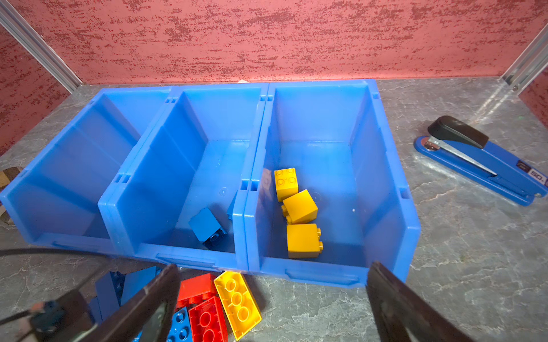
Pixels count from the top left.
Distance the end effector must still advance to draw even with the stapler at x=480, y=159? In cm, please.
Approximately 18.8 cm
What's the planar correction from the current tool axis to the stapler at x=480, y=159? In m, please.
Right by 0.297 m, then down by 0.024 m
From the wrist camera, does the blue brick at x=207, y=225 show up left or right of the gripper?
Left
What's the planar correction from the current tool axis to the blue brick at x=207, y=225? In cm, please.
Left by 8.8 cm, then down by 9.5 cm
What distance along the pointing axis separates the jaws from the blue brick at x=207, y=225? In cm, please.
Approximately 13.8 cm
